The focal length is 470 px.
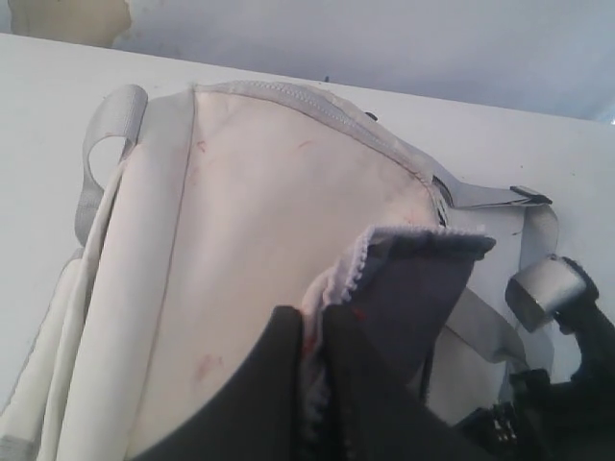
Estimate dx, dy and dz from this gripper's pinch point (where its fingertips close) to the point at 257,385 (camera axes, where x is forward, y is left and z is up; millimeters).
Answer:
(-41, 10, 3)

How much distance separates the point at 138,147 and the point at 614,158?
62.6 cm

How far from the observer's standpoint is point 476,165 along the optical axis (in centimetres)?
56.0

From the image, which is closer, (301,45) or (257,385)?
(257,385)

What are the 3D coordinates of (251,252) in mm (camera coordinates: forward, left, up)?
(260, 30, -24)

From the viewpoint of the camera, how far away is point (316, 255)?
28.2 centimetres

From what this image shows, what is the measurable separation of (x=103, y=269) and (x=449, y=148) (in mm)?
444

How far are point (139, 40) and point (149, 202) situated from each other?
14.07 inches

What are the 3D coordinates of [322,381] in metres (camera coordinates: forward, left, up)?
(0.090, -0.003, -0.033)

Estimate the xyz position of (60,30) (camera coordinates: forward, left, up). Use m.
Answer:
(0.507, 0.261, 0.190)

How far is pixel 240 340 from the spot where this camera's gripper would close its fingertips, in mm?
129

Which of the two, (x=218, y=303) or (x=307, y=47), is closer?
(x=218, y=303)

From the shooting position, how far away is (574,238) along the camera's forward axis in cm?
53.3

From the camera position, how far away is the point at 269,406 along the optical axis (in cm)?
7.3

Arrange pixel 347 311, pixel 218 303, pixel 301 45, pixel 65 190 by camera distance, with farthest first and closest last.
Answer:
pixel 301 45 > pixel 65 190 > pixel 218 303 > pixel 347 311

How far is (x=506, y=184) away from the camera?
0.555 meters

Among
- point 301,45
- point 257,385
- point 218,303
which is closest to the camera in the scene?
point 257,385

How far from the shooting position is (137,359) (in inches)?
8.40

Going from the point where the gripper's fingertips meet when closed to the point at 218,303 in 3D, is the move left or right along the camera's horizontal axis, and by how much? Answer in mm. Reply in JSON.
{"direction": "left", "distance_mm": 46}

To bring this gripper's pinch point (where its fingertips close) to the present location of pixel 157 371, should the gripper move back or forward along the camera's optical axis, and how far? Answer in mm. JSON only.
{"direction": "forward", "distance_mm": 98}

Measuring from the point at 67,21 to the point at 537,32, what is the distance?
56.2 centimetres

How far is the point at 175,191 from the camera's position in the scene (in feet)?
0.842

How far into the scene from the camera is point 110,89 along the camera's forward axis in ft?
1.582

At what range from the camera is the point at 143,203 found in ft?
0.800

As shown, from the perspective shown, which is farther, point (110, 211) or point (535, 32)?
point (535, 32)

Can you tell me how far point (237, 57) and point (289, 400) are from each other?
549mm

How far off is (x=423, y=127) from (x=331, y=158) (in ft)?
0.970
